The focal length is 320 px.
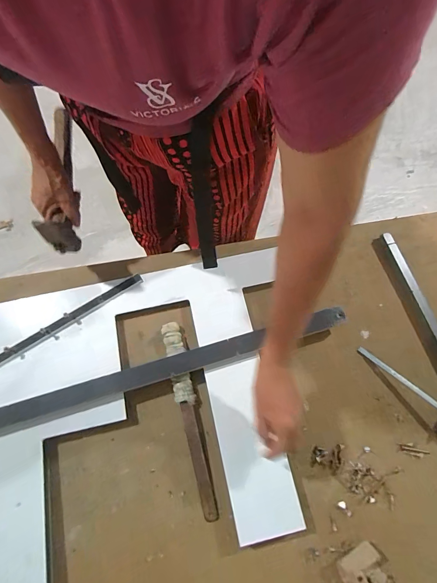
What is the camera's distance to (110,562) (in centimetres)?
45.2

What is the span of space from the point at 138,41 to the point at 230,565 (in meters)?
0.62

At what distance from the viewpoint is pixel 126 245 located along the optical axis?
1.29 m

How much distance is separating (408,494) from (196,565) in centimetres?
36.4

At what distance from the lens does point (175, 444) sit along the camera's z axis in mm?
507

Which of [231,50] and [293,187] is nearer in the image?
[231,50]

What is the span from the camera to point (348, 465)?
500mm

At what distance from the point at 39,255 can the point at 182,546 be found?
3.845 ft

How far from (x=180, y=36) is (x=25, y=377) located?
0.54 metres

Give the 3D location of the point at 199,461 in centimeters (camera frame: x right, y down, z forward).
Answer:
(-3.0, 26.6, 49.7)

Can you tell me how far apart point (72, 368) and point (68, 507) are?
0.668 ft

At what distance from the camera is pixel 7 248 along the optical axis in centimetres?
139.7

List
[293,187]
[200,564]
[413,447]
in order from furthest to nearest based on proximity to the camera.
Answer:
[413,447], [200,564], [293,187]

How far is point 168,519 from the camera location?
1.559 ft

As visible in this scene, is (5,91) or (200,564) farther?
(200,564)

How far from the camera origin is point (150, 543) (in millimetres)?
464

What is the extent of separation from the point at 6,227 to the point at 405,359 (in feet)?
4.94

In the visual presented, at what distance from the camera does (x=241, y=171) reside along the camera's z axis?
444 mm

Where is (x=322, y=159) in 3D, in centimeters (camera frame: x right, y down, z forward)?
(8.5, -10.8, 26.0)

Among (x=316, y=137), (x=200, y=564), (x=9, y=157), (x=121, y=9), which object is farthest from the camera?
(x=9, y=157)

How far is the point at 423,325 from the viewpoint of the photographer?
566mm

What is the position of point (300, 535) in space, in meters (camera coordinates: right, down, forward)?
(0.123, 0.367, 0.477)
